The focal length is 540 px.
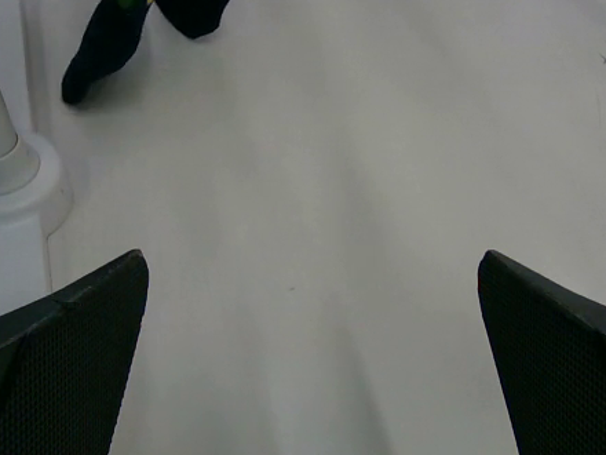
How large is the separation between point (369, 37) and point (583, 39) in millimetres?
185

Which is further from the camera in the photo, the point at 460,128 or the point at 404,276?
the point at 460,128

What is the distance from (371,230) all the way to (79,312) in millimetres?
208

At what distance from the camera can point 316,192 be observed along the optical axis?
1.023 ft

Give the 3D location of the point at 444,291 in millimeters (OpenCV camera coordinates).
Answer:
(74, 33, 282)

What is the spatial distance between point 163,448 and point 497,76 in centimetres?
33.0

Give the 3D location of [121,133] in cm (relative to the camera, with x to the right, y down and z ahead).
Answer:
(-10.7, -5.6, 32.3)

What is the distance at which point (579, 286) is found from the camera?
0.956 feet

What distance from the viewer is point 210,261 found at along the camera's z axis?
27.9cm

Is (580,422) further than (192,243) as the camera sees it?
No

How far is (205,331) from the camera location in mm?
257

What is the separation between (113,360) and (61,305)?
26 millimetres

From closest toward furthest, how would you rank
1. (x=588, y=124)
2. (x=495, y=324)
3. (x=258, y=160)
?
(x=495, y=324) → (x=258, y=160) → (x=588, y=124)

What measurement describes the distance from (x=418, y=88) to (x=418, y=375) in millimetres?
207

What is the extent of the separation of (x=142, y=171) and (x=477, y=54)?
265 millimetres

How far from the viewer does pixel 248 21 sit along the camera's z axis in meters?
0.399

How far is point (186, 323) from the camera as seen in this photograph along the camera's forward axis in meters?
0.258

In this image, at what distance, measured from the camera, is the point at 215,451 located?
22.7 centimetres

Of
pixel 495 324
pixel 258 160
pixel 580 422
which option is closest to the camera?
pixel 580 422

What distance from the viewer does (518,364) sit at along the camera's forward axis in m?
0.123

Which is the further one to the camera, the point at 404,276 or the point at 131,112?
the point at 131,112

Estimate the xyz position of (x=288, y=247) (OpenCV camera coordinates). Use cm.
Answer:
(-0.8, 1.0, 28.9)

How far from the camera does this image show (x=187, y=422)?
0.763 ft
